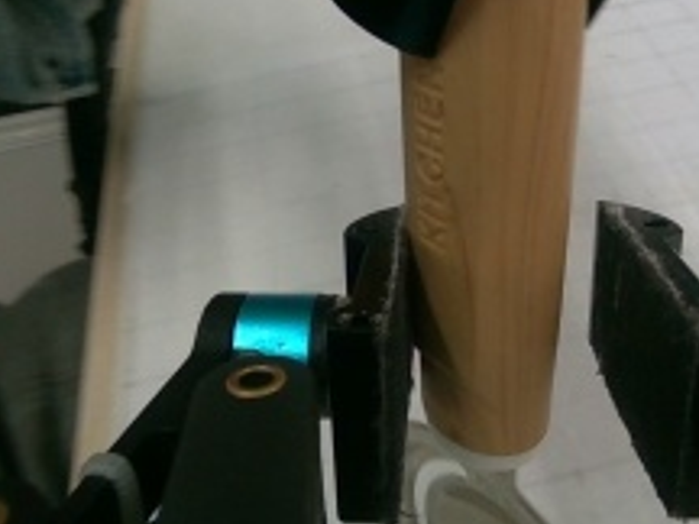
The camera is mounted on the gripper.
How distant is the spot at pixel (273, 105) from the spot at pixel (66, 344) (cm)? Leave out the unit. 13.9
How distant is the spot at pixel (577, 409) from the spot at pixel (558, 409) (cm)? Leave out the unit. 0.5
How distant is the spot at pixel (160, 4) from the spot at pixel (613, 66) (cm)? Leave out the unit. 22.5
Identify the one closer to the camera: the spot at pixel (160, 4) or the spot at pixel (613, 66). spot at pixel (613, 66)
Can you tell me whether the spot at pixel (558, 409) or the spot at pixel (273, 105) is closer to the camera? spot at pixel (558, 409)
The spot at pixel (66, 344) or the spot at pixel (577, 409): which one is farther away from the camera? spot at pixel (66, 344)
What's the z-distance of the spot at pixel (351, 192) from the camera (cm)? Leave out the unit. 25.5
